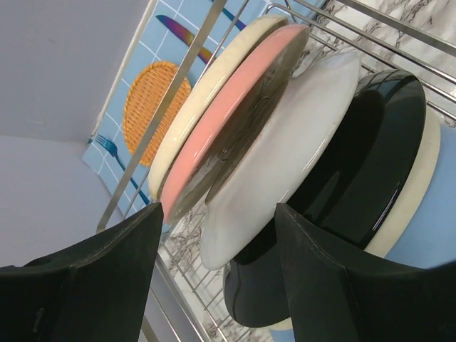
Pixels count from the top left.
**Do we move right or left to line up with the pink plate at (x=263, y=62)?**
right

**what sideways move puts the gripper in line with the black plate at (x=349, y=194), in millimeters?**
66 millimeters to the right

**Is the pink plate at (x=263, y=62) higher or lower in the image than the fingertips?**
higher

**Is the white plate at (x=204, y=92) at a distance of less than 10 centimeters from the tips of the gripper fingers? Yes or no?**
yes

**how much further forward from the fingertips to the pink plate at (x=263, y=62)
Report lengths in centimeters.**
about 7.5 centimeters

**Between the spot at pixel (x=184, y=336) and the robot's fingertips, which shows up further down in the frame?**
the spot at pixel (x=184, y=336)

